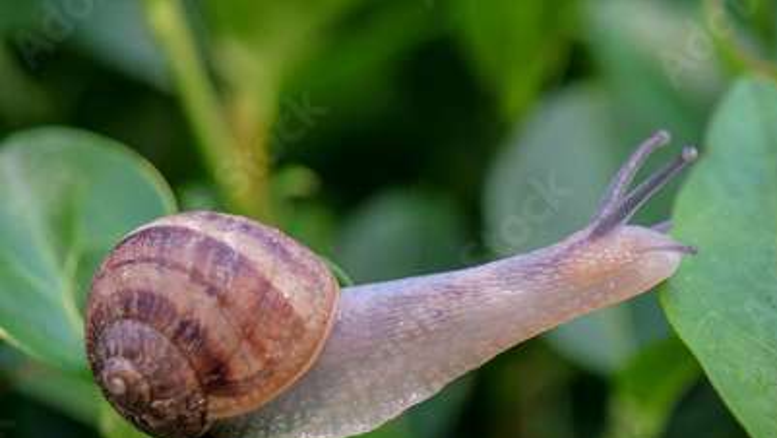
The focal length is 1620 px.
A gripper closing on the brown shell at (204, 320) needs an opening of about three centimetres.
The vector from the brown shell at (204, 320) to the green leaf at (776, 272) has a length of six centimetres.
